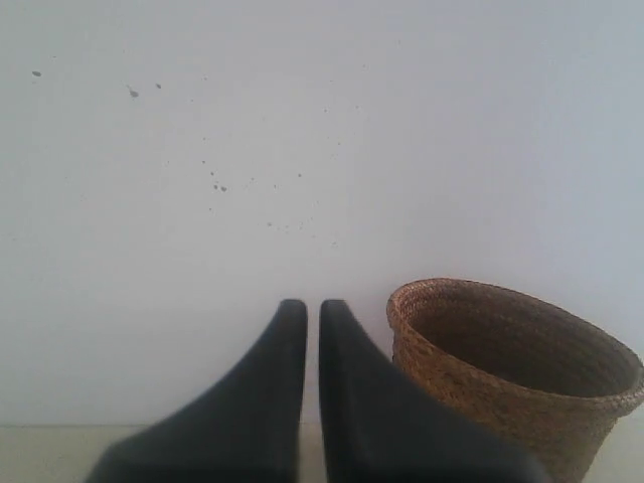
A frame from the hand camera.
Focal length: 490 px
Estimate depth: the basket at pixel <514, 371>. Tell me briefly.
Looks like 26.1 inches.
Estimate depth: the point at <571, 404>. Tell me briefly.
Looks like 16.3 inches.
Estimate depth: the point at <163, 268>. Tell me briefly.
Looks like 23.7 inches.
Estimate depth: the point at <385, 159>. Tell me briefly.
Looks like 24.0 inches.
Estimate depth: the point at <118, 319>. Tell me briefly.
Looks like 24.0 inches.
Estimate depth: the point at <581, 45>. Tell me briefly.
Looks like 23.8 inches.
What depth would a depth sensor at the camera report for the point at <610, 376>? Tell me briefly.
Roughly 22.1 inches from the viewpoint.
